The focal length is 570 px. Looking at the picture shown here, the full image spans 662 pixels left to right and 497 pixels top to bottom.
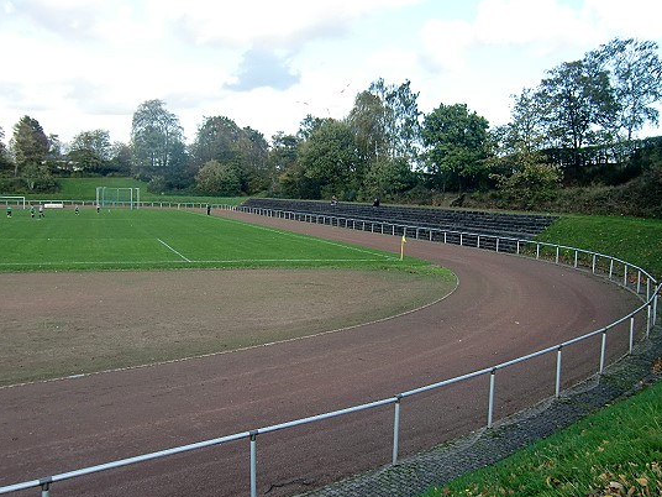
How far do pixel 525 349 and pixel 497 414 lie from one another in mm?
4375

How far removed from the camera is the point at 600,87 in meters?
47.8

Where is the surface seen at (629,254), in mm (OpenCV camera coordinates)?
(14272, 269, 27452)

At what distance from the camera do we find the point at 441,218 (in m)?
47.9

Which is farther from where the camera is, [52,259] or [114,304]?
[52,259]

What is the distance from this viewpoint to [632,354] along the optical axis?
41.3 ft

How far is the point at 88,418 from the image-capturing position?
28.9ft

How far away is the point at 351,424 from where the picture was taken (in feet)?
28.9

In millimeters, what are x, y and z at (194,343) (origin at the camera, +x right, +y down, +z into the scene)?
(-3178, 2201, 13260)

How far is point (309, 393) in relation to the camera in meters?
10.2

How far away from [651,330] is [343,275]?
41.4 feet

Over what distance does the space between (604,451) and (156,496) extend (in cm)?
497

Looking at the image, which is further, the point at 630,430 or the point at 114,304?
the point at 114,304

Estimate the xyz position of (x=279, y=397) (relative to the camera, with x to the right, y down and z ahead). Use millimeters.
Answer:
(-894, 2595, 9925)

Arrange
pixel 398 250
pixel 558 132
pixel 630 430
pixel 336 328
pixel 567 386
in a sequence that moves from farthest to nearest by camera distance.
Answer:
pixel 558 132 > pixel 398 250 > pixel 336 328 > pixel 567 386 > pixel 630 430

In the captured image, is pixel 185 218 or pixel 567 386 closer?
pixel 567 386

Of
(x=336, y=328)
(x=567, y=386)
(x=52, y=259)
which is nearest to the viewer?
(x=567, y=386)

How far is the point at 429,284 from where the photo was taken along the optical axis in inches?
891

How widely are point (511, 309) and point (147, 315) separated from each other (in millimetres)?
11019

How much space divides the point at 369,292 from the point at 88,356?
35.8 feet

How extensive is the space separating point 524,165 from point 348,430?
142ft

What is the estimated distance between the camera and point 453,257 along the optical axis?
32.0 metres

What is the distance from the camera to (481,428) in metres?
8.81
